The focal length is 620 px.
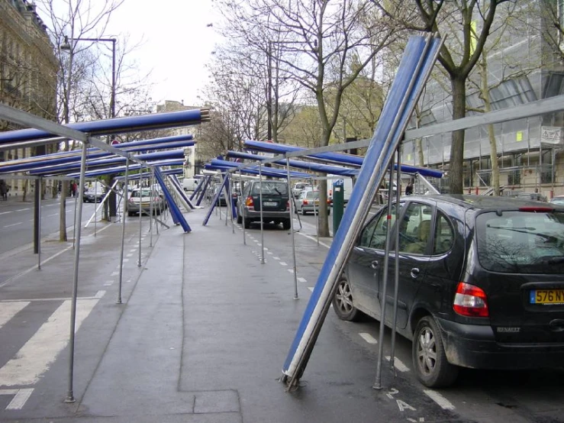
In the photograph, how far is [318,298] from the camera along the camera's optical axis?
5.22 m

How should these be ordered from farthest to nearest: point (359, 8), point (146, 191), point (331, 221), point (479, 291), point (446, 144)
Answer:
1. point (446, 144)
2. point (146, 191)
3. point (331, 221)
4. point (359, 8)
5. point (479, 291)

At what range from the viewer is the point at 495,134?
37781 mm

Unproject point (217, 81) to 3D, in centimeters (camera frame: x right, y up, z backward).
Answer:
(-363, 737, -3491)

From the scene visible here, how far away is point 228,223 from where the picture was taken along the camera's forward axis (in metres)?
28.5

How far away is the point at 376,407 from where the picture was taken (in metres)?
4.99

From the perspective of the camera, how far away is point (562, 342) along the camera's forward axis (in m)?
4.94

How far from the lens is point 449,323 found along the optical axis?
5062mm

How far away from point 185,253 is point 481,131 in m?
27.2

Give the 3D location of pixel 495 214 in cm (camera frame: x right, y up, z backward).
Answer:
(181, -3, -521)

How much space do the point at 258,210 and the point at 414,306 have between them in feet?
60.5

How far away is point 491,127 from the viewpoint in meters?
33.2

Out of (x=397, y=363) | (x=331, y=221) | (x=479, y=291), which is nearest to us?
(x=479, y=291)

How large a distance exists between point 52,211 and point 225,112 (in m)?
13.1

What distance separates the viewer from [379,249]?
272 inches

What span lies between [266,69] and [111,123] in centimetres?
2068

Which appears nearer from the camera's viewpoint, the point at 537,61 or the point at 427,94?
the point at 537,61

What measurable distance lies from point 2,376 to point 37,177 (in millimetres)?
6891

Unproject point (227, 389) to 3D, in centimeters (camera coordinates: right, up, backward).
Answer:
(-48, -155, -536)

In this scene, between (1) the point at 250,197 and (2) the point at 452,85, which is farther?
(1) the point at 250,197

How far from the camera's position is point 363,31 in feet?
59.3

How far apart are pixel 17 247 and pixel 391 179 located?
1542cm

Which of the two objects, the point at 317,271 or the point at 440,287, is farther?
the point at 317,271
